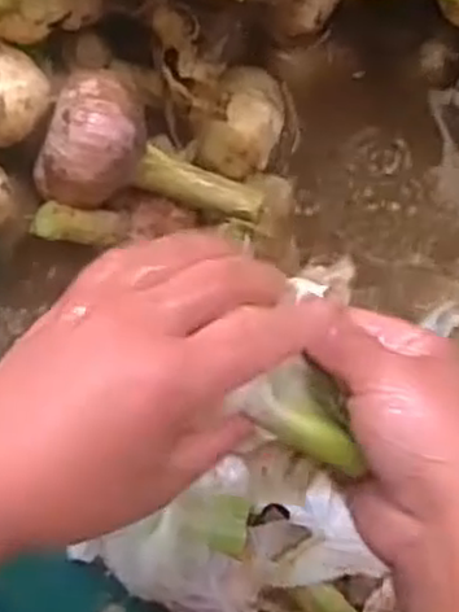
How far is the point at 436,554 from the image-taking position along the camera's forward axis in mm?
310

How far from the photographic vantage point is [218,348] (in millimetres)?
282

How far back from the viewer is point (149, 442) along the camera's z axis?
271 mm

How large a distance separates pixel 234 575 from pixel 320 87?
27.4 cm

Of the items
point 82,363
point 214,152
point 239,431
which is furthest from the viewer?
point 214,152

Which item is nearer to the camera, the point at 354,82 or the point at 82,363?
the point at 82,363

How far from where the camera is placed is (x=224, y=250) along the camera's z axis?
0.313m

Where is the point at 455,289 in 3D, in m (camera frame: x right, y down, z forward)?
(0.127, -0.009, 0.513)

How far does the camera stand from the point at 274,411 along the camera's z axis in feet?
1.097

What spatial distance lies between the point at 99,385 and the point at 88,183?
0.546ft

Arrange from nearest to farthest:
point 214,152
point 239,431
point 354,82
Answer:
point 239,431 → point 214,152 → point 354,82

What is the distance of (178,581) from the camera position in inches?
17.04

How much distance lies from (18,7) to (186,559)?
0.277 meters

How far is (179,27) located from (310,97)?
0.106 metres

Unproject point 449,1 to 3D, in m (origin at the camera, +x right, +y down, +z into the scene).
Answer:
(0.107, -0.149, 0.449)

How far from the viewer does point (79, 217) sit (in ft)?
1.392

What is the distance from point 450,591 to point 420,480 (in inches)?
1.54

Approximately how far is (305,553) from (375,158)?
0.727 ft

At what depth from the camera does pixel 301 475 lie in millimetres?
354

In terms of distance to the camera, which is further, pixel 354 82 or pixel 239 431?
pixel 354 82

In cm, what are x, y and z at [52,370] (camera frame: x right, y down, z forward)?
(-5.7, 2.1, 27.9)

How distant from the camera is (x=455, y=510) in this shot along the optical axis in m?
0.304
